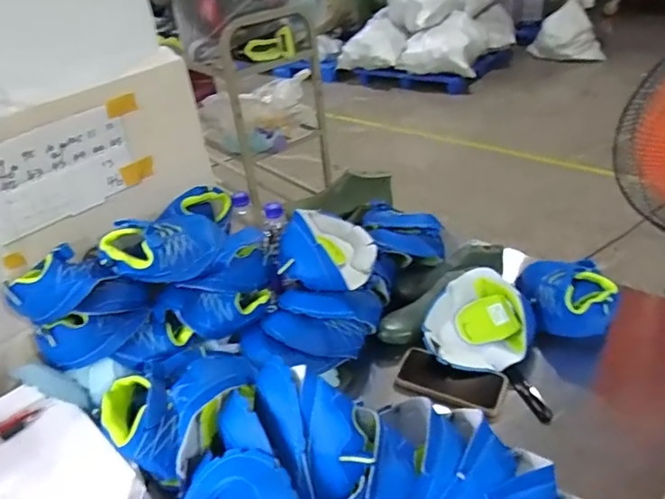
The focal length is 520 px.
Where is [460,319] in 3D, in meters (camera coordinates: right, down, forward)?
(0.220, 0.120, 0.883)

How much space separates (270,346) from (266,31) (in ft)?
3.17

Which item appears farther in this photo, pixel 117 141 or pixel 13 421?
pixel 117 141

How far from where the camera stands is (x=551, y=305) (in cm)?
84.4

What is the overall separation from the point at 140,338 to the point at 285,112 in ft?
3.32

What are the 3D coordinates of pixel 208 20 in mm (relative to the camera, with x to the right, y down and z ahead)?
(-315, -582, 1309)

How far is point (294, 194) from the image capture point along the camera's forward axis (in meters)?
1.78

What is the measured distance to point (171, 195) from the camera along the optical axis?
2.995 feet

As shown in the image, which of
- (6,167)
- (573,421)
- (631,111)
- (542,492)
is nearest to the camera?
(542,492)

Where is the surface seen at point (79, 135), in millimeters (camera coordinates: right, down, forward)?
(-367, -166, 750)

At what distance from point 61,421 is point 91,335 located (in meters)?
0.12

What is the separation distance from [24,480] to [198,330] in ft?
0.91

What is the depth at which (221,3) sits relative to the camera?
1282mm

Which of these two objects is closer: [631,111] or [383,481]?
[383,481]

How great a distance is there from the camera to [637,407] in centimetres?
81.3

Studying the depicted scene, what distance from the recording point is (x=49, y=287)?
687mm

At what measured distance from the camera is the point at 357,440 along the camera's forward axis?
55.3 cm

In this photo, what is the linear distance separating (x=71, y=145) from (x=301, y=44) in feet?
2.92

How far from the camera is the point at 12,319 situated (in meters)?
0.74

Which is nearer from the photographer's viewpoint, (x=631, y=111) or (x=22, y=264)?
(x=22, y=264)

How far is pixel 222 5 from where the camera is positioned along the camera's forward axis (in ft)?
4.21

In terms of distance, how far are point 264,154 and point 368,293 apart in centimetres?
74.2

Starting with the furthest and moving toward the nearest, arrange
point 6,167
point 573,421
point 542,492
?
point 573,421
point 6,167
point 542,492
